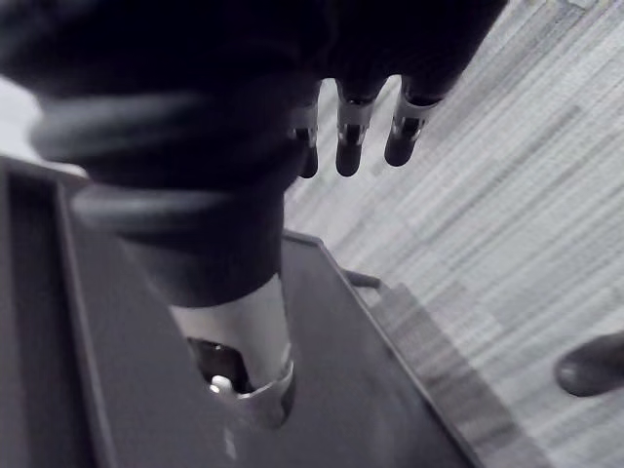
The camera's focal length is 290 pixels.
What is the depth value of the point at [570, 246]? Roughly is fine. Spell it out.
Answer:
Five hundred forty-eight millimetres.
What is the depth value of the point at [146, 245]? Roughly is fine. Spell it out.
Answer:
Sixty-four millimetres.
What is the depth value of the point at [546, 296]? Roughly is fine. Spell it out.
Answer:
Five hundred seventy millimetres.
